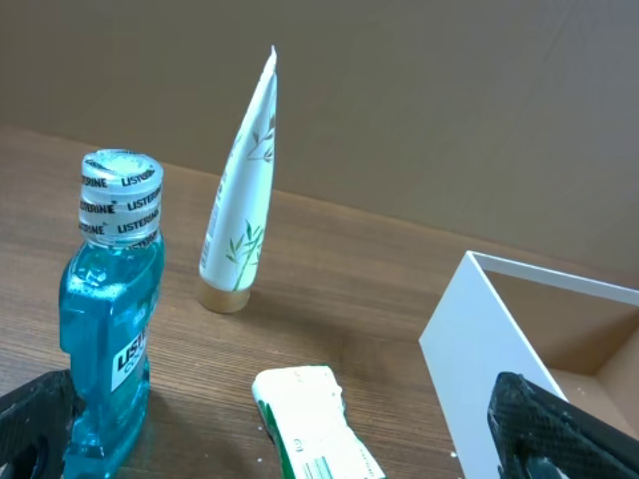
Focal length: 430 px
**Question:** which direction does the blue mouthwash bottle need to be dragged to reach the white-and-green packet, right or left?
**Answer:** Right.

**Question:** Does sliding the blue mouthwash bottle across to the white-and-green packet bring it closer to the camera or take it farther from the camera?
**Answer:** Farther.

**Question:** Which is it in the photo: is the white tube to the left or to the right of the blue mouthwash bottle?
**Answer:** Right.

